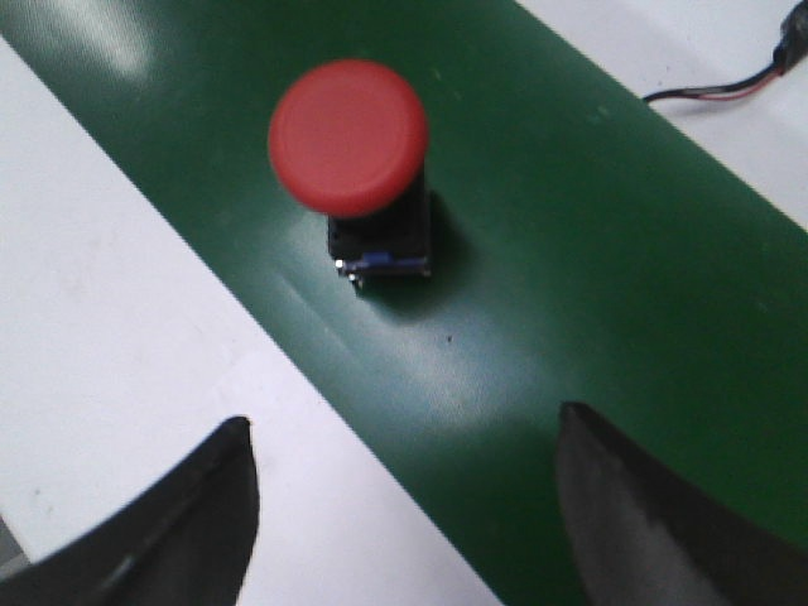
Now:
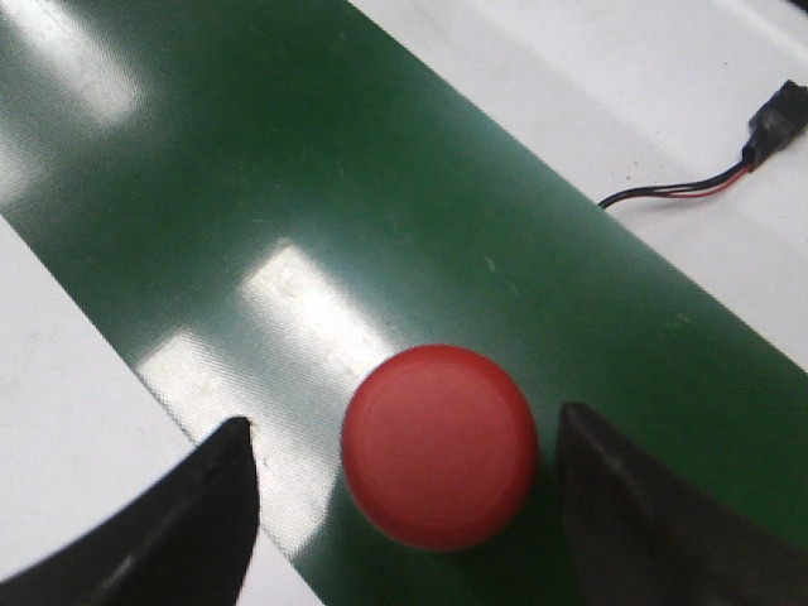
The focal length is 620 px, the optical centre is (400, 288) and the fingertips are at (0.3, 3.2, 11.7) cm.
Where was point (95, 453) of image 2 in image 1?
[155, 348]
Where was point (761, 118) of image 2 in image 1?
[794, 19]
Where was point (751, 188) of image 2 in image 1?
[782, 91]
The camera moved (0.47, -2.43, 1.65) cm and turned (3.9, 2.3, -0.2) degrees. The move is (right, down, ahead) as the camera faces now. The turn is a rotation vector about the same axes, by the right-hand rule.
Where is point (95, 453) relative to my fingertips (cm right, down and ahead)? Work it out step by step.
Match in image 1: (155, 348)
Lens distortion: small
With the camera's turn undone = (155, 348) rotated by (-3.9, -2.3, 0.2) degrees = (123, 391)
Shift in y = 391 − 453 = -62 px
Pixels from centre = 391 − 288 = 103 px
Depth = (focal length × move down − pixels from centre × move ahead) / shift = (620 × (-2.43) − 103 × 1.65) / (-62) = (-1506.6 − 169.95) / (-62) = -1676.55 / (-62) = 27.0 cm
Right of the camera ≈ -13.2 cm
Down from the camera ≈ 7.1 cm
From the fingertips = (right, down, depth) − fingertips = (-13.2, 7.1, 27.0) − (0.3, 3.2, 11.7) = (-13.5, 3.9, 15.3) cm
Between the fingers? no
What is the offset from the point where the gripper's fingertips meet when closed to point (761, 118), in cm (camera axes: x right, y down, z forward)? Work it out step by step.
Match in image 1: (794, 19)
Lens distortion: small
With the camera's turn undone = (794, 19) rotated by (-3.9, -2.3, 0.2) degrees = (751, 75)
Shift in y = 75 − 118 = -43 px
Pixels from centre = 75 − 288 = -213 px
Depth = (focal length × move down − pixels from centre × move ahead) / shift = (620 × (-2.43) − (-213) × 1.65) / (-43) = (-1506.6 − (-351.45)) / (-43) = -1155.15 / (-43) = 26.9 cm
Right of the camera ≈ 15.5 cm
Down from the camera ≈ -7.3 cm
From the fingertips = (right, down, depth) − fingertips = (15.5, -7.3, 26.9) − (0.3, 3.2, 11.7) = (15.2, -10.5, 15.2) cm
Between the fingers? no
